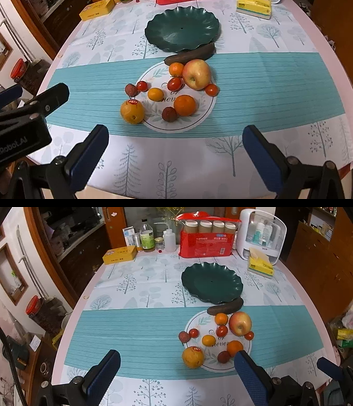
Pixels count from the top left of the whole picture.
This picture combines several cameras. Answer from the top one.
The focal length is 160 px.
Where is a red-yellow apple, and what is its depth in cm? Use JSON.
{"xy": [197, 75], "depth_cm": 32.5}
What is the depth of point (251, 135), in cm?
9.5
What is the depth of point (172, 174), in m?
0.267
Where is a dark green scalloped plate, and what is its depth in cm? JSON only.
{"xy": [183, 30], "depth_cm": 50.5}
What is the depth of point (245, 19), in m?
0.512
